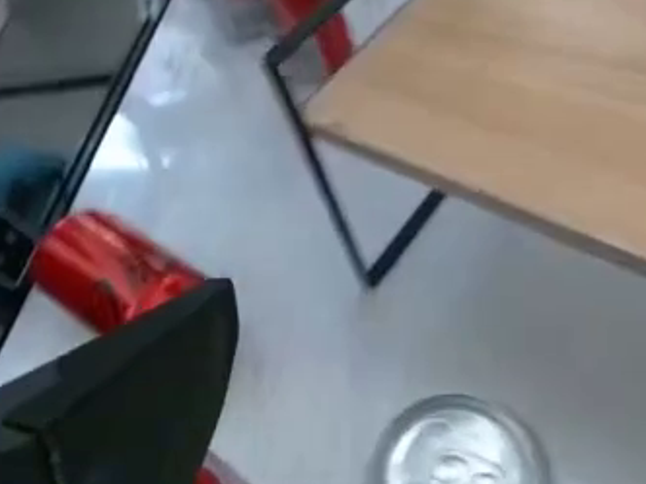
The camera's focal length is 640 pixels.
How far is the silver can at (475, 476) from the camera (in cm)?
21.0
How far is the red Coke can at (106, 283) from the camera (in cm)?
36.0
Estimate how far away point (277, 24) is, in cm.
49.6
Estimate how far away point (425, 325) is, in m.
0.377
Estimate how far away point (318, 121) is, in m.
0.283
